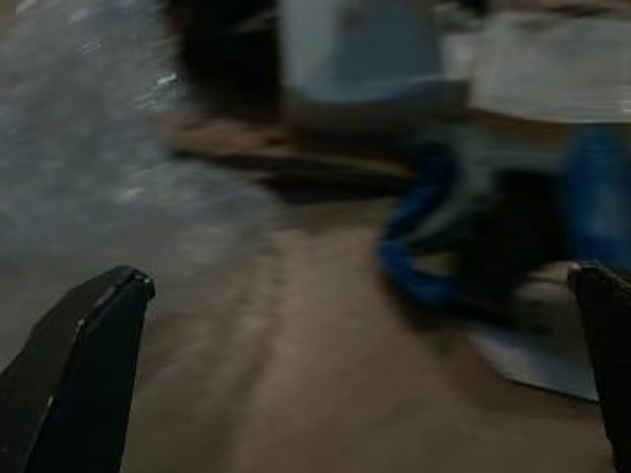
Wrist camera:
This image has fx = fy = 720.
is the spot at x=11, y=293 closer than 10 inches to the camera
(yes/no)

yes

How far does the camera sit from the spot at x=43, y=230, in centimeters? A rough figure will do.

18 centimeters

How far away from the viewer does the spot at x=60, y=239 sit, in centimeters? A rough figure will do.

18 centimeters

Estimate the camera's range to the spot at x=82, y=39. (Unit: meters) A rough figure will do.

0.20 meters

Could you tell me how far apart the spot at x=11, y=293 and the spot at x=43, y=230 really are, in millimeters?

17 millimeters

